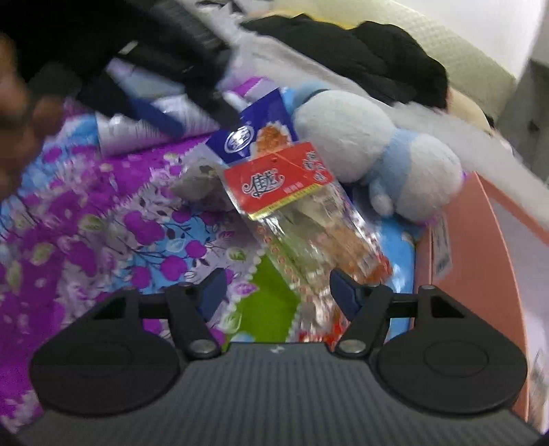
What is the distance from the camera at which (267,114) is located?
0.243 meters

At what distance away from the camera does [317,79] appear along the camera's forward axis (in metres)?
0.464

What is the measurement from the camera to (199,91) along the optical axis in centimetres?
13.3

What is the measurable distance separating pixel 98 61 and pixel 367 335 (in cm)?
17.0

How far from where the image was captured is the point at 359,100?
0.288 m

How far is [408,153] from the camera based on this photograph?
256 millimetres

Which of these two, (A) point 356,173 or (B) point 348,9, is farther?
(B) point 348,9

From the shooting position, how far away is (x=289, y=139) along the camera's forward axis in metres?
0.273

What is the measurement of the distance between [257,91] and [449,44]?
65.06 inches

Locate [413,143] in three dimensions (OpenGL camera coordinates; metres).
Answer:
(0.156, 0.081, -0.259)

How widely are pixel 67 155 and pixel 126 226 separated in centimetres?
14.7

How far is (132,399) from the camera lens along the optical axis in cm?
3.4

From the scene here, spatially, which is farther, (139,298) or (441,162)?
(441,162)

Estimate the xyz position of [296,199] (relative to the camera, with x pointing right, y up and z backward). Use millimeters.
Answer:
(15, 11, -219)

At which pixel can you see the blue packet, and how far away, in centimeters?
[256,134], 22.5 centimeters

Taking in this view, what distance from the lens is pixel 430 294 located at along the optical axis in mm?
77

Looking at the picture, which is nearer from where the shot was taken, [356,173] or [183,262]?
[183,262]

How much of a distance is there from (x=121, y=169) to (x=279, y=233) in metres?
0.186
